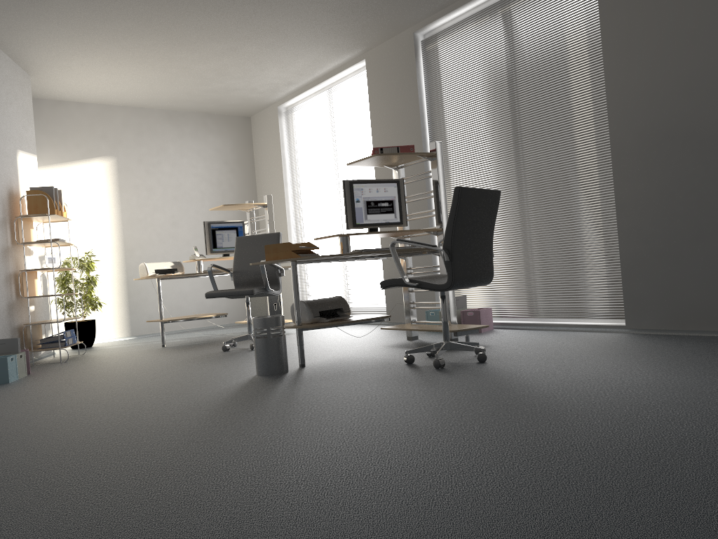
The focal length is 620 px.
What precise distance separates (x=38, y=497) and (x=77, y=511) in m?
0.24

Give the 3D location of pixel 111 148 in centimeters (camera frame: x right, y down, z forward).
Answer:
(-314, -154, 791)

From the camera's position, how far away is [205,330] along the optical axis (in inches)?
322

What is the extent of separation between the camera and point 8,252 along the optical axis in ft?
18.6

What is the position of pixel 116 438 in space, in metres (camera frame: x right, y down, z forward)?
(-1.01, 0.70, 2.60)

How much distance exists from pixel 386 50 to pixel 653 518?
5.88 metres

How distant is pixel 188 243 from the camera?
8.43 metres

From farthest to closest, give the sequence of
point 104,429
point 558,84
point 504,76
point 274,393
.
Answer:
1. point 504,76
2. point 558,84
3. point 274,393
4. point 104,429

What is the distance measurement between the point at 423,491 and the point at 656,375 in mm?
1781

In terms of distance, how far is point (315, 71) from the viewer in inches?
288

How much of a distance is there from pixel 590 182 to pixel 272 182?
4.94 meters

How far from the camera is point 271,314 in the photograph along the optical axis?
6749 mm

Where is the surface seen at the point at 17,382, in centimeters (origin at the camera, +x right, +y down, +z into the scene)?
(-254, 84, 463)

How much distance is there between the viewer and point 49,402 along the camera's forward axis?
362cm

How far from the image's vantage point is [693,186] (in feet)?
13.4

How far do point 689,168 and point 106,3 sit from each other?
15.3 feet

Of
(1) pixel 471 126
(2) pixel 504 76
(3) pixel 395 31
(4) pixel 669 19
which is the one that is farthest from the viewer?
(3) pixel 395 31

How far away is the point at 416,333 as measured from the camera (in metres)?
5.21

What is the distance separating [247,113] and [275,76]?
5.40 feet

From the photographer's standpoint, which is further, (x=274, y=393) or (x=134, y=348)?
(x=134, y=348)

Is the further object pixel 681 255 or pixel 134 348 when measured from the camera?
pixel 134 348

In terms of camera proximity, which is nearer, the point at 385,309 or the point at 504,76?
the point at 504,76

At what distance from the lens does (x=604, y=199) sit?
185 inches
